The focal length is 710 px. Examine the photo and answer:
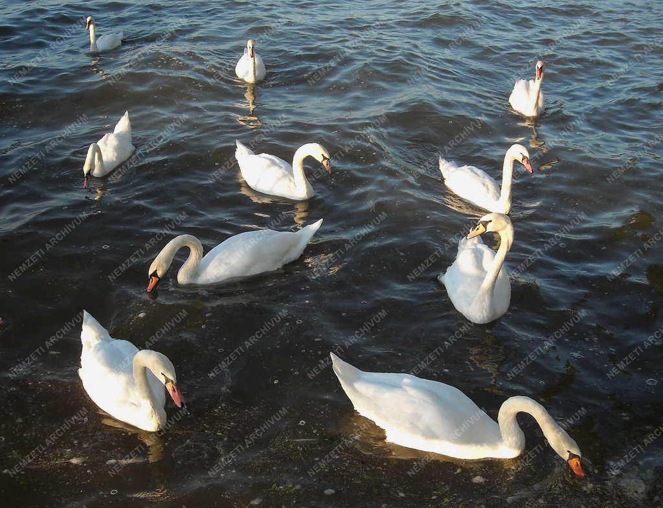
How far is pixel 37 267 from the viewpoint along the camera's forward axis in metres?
9.30

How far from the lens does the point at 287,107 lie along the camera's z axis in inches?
565

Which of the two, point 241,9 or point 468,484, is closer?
point 468,484

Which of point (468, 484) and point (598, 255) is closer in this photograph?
point (468, 484)

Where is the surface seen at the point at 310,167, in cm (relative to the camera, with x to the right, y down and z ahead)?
(-37, -152, 1243)

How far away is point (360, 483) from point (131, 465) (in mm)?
2087

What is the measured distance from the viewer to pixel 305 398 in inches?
287

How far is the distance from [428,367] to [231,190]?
5151mm

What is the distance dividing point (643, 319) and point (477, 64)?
31.8 ft

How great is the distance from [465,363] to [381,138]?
6.25 m

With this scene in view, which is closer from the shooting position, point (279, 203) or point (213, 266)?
point (213, 266)

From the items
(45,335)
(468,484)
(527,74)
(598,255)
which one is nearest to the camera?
(468,484)

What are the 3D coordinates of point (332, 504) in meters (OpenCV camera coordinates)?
(0.01, 2.16, 6.08)

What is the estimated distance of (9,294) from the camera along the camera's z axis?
28.7 feet

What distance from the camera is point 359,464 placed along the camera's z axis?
6.51 meters

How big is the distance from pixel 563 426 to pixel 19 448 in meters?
5.21

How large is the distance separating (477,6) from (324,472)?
17.2 m

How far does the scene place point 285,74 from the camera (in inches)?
625

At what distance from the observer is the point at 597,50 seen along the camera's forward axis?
17.6 m

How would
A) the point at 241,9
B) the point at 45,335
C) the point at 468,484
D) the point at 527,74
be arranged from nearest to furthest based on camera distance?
the point at 468,484 → the point at 45,335 → the point at 527,74 → the point at 241,9

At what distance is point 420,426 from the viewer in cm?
650

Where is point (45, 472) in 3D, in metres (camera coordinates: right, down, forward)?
(-2.57, 1.96, 6.35)

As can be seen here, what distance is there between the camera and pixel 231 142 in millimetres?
12867
